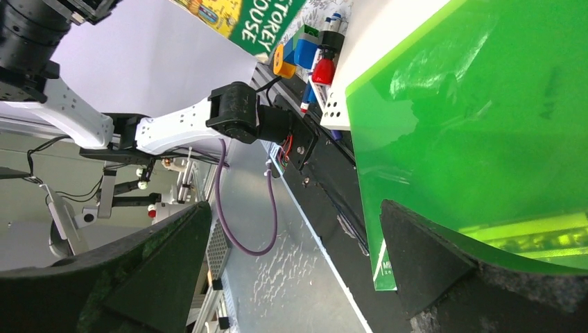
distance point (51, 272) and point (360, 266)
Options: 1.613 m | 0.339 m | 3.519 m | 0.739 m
0.339 m
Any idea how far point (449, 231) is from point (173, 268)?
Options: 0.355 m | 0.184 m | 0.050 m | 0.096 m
0.096 m
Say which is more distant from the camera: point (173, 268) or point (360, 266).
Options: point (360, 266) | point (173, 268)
point (360, 266)
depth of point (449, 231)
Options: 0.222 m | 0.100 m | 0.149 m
0.100 m
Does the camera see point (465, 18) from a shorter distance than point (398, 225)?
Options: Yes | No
No
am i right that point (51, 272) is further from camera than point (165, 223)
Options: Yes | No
No
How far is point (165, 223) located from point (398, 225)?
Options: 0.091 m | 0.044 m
0.091 m
